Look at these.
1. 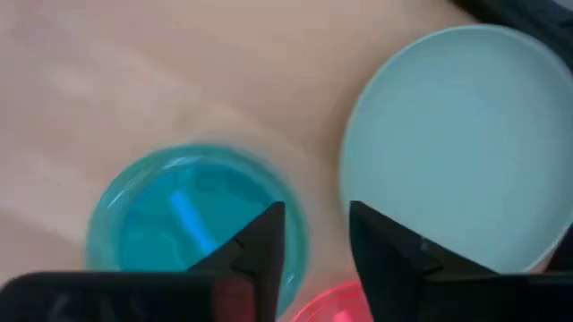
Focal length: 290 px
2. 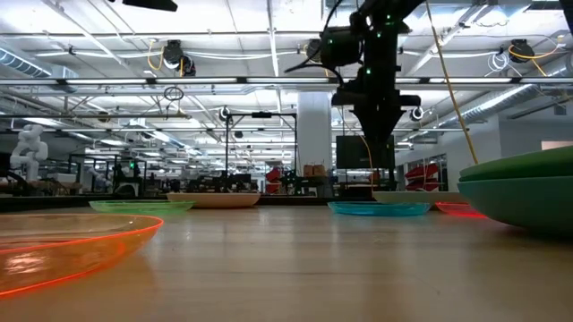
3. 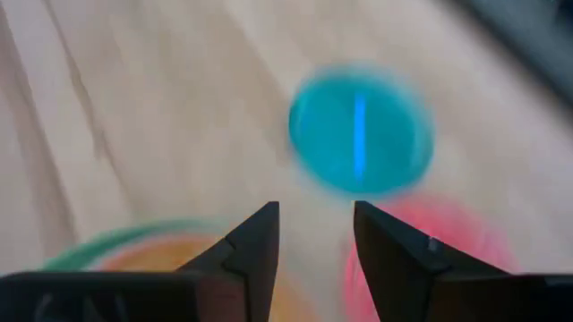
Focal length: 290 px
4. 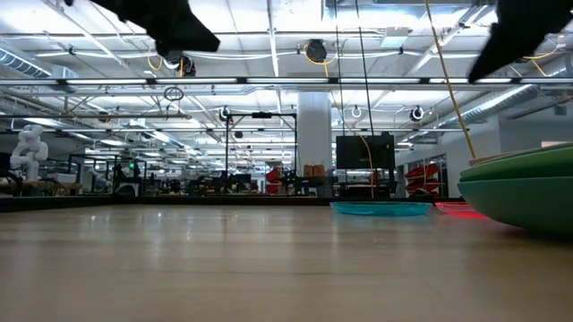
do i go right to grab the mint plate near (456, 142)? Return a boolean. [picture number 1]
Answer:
True
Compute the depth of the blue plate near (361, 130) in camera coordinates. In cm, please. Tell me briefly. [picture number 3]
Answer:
Maybe 31.5 cm.
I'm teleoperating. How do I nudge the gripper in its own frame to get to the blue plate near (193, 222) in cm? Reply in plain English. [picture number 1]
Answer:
8.2 cm to the left, 6.4 cm down and 9.3 cm forward, relative to the hand.
